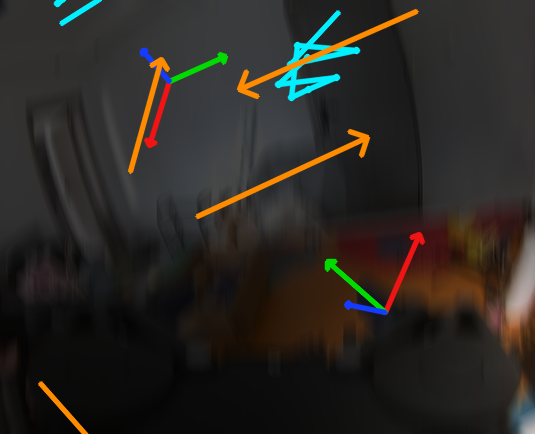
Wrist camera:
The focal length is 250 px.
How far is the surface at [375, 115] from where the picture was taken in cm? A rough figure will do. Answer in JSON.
{"result_cm": 179}
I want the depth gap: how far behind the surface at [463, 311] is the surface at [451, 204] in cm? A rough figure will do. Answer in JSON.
{"result_cm": 123}
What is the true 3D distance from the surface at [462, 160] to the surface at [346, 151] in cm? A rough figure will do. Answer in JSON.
{"result_cm": 103}
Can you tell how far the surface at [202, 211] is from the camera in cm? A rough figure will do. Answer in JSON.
{"result_cm": 220}
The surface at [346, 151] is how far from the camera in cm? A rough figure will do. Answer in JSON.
{"result_cm": 197}
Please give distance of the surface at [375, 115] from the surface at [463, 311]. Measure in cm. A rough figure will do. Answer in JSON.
{"result_cm": 207}
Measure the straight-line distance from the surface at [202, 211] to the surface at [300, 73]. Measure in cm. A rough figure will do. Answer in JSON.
{"result_cm": 143}
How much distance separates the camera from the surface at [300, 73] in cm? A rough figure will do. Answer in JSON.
{"result_cm": 180}
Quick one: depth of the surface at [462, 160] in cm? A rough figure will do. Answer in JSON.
{"result_cm": 105}
